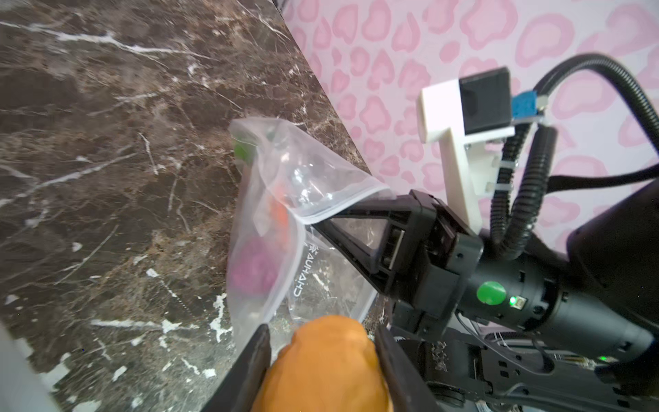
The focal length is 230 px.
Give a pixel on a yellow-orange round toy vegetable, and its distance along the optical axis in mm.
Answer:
[324, 371], 77 mm

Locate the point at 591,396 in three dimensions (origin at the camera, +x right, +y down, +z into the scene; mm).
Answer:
(304, 200, 259)

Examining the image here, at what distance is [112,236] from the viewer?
0.245 metres

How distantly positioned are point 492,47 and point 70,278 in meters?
0.681

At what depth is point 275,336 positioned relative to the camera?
308 mm

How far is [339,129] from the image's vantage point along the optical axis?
55.8 centimetres

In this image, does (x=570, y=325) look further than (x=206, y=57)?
No

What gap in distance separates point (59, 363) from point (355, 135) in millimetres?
640

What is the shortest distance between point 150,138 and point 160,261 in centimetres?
15.0

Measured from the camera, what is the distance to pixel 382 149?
625 millimetres

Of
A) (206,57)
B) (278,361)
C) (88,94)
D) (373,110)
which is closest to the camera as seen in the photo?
(278,361)

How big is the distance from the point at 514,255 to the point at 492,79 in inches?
3.63

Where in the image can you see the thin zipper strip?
(328, 212)

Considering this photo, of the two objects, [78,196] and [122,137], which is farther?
[122,137]

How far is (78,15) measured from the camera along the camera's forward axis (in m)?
0.294

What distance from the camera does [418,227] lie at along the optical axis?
147 mm

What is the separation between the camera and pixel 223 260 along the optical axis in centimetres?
30.4

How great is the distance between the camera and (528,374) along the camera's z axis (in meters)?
0.284

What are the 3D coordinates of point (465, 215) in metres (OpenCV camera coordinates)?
(0.085, 0.006, 0.135)
